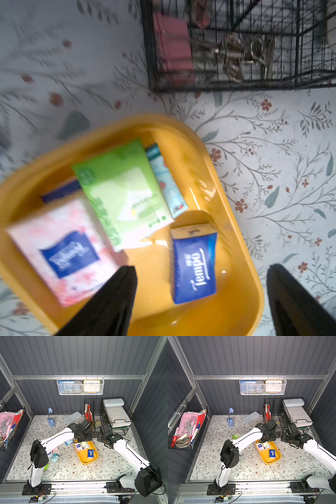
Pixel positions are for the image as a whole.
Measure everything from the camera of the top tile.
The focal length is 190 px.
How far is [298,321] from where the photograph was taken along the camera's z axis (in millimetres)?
61

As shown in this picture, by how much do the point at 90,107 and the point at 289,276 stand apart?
0.20 m

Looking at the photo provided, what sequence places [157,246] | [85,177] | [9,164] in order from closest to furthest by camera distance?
[85,177]
[9,164]
[157,246]

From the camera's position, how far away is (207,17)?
185mm

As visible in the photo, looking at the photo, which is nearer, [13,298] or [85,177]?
[85,177]

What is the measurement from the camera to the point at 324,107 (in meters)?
0.23

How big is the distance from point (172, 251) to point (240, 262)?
0.243ft

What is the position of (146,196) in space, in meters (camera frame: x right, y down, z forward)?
(-0.016, 0.020, 0.153)

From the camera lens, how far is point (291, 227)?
0.26 metres

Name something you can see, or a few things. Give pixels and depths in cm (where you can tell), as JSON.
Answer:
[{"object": "storage box", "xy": [204, 189]}, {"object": "pocket tissues", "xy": [124, 192], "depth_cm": 14.9}]

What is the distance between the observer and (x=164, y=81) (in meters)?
0.20

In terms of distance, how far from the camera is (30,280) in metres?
0.15

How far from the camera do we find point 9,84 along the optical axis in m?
0.18

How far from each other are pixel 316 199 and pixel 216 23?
0.877 feet

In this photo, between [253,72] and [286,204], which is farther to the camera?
[286,204]

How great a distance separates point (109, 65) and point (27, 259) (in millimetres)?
166

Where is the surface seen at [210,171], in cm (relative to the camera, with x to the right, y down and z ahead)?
(3.6, 0.3, 15.3)

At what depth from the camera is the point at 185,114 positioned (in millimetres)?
210
